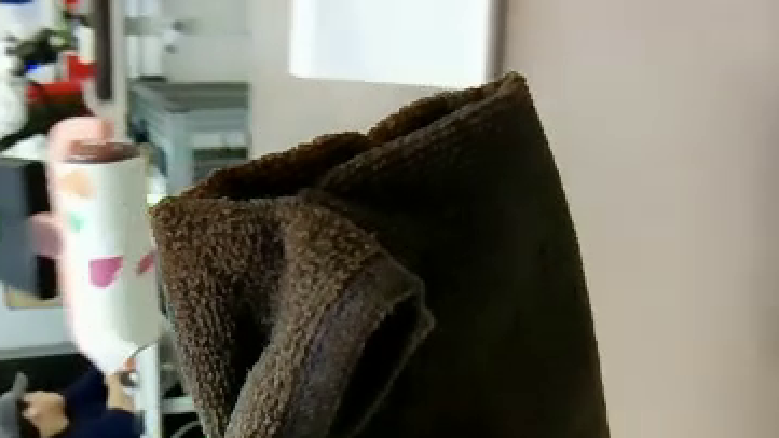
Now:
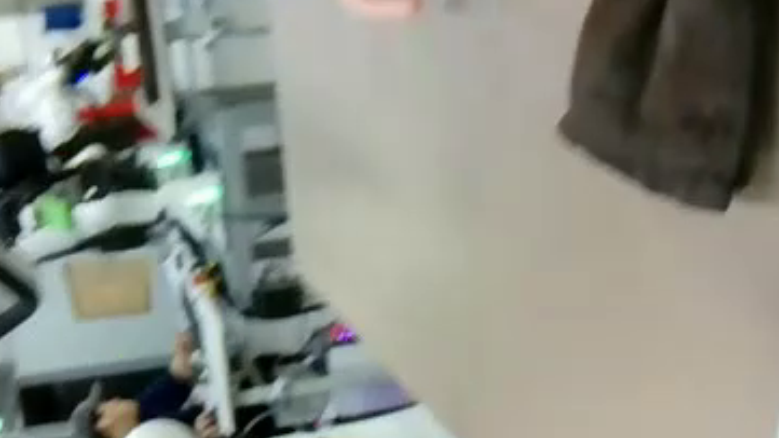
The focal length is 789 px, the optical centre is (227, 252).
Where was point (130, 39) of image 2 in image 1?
[87, 33]
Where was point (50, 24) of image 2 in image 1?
out of view
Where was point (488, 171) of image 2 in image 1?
hidden
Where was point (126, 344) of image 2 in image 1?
[55, 328]
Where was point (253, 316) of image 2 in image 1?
hidden
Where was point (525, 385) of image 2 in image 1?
out of view
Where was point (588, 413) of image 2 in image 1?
out of view
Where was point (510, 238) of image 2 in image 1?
hidden
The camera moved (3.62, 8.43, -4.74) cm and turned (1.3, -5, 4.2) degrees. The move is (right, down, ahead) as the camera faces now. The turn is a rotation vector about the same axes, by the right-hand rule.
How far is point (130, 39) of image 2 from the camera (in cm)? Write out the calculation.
Same point in image 1: (87, 33)
Lens distortion: too large to triangulate
Depth: about 237.1 cm
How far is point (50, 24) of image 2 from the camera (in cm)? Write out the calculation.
Same point in image 1: out of view, so can't triangulate
Depth: about 533.8 cm
